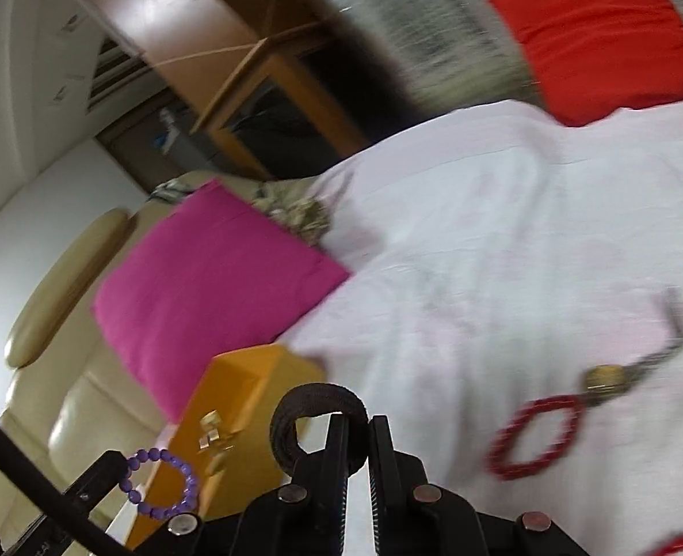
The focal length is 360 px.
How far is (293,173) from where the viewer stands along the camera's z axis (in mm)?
1013

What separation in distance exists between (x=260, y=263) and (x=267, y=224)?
0.091 m

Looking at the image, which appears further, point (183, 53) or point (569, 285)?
point (183, 53)

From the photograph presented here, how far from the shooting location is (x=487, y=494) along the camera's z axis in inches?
6.64

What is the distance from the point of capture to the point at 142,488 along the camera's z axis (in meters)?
0.453

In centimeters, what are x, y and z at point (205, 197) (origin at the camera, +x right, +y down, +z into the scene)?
(-25.6, -15.8, 62.9)

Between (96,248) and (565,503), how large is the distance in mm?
954

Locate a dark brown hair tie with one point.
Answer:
(316, 404)

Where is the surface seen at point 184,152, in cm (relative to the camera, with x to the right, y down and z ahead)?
(-189.8, -158.5, 386.3)

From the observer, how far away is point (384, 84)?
88.8 cm

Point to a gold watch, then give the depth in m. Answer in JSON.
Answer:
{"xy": [610, 378], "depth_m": 0.155}

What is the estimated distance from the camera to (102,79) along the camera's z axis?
2739 mm

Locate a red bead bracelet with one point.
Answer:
(535, 436)

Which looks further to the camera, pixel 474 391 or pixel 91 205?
pixel 91 205

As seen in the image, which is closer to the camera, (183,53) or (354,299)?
(354,299)

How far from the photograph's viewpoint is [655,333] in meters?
0.153

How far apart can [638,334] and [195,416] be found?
490 mm

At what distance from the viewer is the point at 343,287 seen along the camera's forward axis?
1.670ft

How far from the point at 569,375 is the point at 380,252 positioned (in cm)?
39.3

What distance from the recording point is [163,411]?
48.6 centimetres
